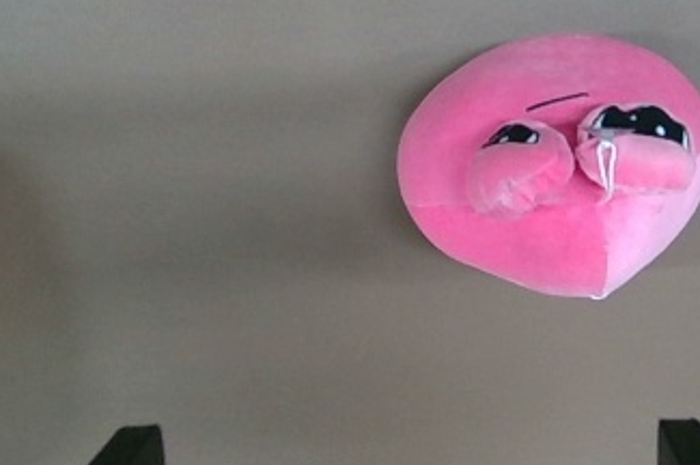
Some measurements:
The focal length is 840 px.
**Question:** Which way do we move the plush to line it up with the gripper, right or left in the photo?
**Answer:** left

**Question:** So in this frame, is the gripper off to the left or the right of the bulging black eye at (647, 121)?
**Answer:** left

